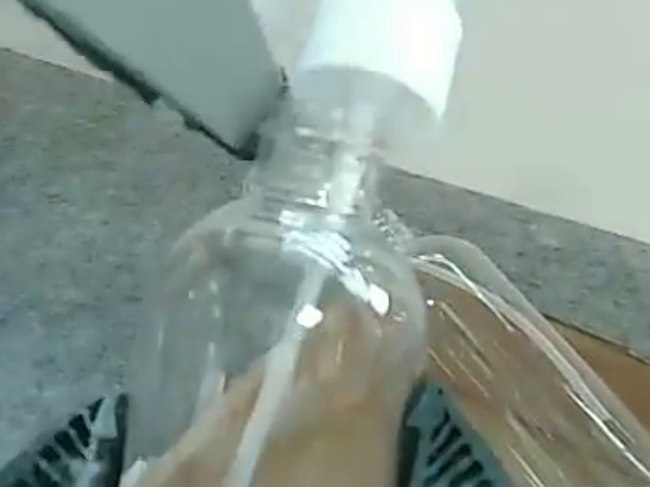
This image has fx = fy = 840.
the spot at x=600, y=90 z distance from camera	0.372 metres.
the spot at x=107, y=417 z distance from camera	0.114 metres.
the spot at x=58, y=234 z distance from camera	0.335 metres.
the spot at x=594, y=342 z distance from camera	0.253 metres.
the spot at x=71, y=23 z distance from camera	0.138 metres.
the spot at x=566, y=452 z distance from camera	0.265 metres.
